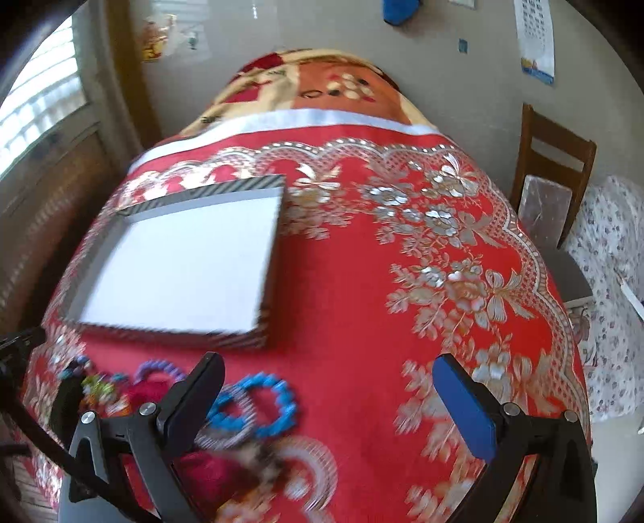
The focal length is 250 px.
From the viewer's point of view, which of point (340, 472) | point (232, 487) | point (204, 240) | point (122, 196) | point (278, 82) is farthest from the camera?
point (278, 82)

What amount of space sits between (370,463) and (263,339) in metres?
0.13

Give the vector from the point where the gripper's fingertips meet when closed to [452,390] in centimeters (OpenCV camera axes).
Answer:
(5.3, 0.8, -4.1)

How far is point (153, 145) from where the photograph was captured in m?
0.63

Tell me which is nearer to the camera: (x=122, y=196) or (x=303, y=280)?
(x=303, y=280)

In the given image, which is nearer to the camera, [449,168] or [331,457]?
[331,457]

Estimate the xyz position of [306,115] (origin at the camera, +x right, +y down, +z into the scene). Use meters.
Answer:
(-0.031, -0.310, 0.376)

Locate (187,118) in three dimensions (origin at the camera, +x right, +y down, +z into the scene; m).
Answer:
(-0.470, -0.576, 0.614)

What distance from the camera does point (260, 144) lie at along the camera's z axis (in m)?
0.37

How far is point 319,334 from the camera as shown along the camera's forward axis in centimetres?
20.8

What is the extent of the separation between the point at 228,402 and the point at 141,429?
12.9 cm

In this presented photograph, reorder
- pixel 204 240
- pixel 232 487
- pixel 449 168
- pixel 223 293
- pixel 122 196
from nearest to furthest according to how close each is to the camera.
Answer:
pixel 232 487
pixel 223 293
pixel 204 240
pixel 449 168
pixel 122 196

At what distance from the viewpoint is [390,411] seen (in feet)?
0.54

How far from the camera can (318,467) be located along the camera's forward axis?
14.3 cm

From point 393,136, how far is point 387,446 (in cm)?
44.8

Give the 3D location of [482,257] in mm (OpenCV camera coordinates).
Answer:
(185, -33, 246)

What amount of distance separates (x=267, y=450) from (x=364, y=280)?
173 millimetres

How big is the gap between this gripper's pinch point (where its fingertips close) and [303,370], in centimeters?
7.0

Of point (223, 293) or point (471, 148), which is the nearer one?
point (223, 293)

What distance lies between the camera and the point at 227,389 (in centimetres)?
17.2

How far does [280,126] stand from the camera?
1.246ft

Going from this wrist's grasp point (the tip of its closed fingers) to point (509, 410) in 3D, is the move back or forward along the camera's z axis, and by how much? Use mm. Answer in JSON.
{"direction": "back", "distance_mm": 70}

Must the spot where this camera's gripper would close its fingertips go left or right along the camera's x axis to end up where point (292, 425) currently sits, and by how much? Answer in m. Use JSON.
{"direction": "left", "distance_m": 0.024}

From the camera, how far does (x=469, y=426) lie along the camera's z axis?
6.9 centimetres

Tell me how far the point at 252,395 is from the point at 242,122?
46.7 centimetres

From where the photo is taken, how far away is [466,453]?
135mm

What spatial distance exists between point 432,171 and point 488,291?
0.22 meters
